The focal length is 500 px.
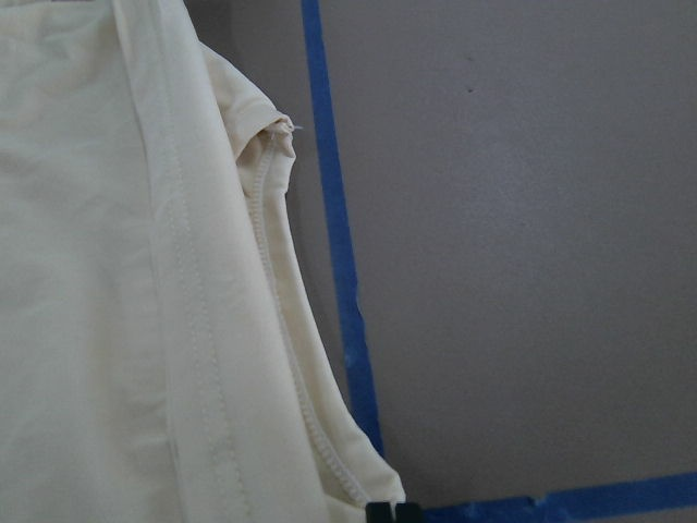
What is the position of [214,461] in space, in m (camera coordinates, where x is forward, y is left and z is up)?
(0.169, 0.046, -0.068)

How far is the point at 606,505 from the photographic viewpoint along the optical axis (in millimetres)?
166

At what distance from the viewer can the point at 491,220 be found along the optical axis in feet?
0.717

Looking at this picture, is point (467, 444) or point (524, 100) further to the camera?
point (524, 100)

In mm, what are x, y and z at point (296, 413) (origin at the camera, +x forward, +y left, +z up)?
(174, 18, -53)

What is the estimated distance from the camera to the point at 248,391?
17.6cm

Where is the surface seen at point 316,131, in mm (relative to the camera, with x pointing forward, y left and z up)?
(251, 17, 64)

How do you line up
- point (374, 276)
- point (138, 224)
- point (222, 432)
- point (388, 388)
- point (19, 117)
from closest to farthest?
point (222, 432), point (388, 388), point (374, 276), point (138, 224), point (19, 117)

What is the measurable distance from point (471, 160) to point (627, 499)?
147 millimetres

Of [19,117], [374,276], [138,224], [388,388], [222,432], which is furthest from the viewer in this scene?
[19,117]

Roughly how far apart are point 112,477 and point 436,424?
118mm

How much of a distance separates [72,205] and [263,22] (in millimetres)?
146

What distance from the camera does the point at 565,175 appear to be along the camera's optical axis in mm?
224

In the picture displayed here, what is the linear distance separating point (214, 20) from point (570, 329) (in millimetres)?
258

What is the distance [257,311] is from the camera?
19.0 cm

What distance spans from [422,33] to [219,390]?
0.210 metres

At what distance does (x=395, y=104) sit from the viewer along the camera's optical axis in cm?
25.3

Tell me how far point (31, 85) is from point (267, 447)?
0.798 ft

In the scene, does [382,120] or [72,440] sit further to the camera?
[382,120]

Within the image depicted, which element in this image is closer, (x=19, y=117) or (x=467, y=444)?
(x=467, y=444)

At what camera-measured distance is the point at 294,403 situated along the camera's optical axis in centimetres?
17.5

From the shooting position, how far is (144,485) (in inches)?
7.09

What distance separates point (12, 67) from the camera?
0.276 m
